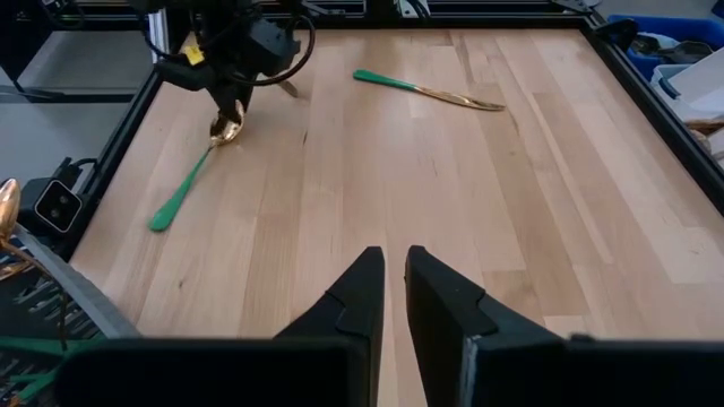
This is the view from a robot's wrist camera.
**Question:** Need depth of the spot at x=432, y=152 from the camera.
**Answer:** 0.470 m

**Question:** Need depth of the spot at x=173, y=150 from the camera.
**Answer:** 0.470 m

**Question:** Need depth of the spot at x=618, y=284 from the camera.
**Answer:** 0.359 m

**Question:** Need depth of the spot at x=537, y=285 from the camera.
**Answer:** 0.359 m

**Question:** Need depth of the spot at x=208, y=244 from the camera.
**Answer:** 0.386 m

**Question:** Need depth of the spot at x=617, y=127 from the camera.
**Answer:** 0.501 m

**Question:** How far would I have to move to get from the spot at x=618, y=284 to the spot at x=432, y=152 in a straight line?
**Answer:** 0.244 m

